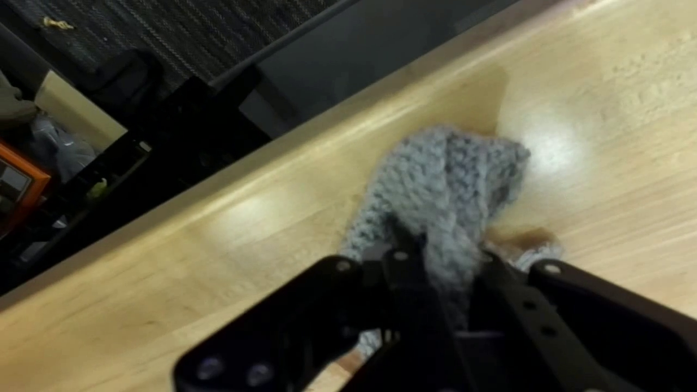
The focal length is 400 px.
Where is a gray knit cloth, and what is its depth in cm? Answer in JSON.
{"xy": [444, 185], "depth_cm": 13.0}
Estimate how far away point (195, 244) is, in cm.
18.6
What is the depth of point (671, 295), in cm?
18.6
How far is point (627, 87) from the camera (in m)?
0.138
